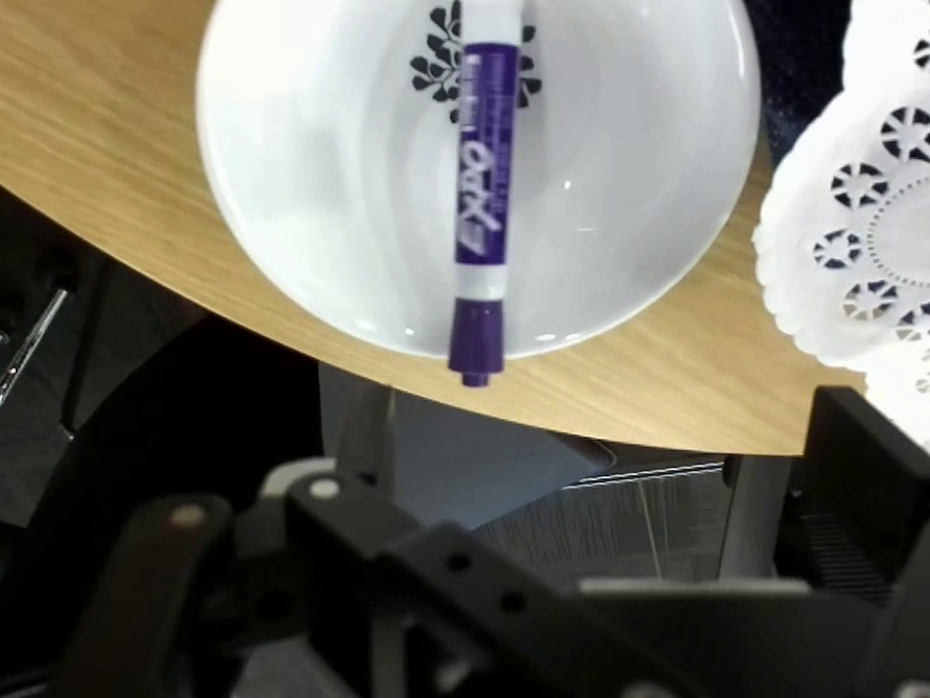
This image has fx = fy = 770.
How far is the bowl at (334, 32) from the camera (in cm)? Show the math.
Physical span: about 14.4 cm
Edge pixels: (202, 152), (752, 152)
Apparent span = 752 - 202 = 550 px
Depth = focal length * physical span / apparent span = 770 * 14.4 / 550 = 20.2 cm
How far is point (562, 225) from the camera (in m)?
0.258
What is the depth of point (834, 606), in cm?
9.3
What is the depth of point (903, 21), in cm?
16.2
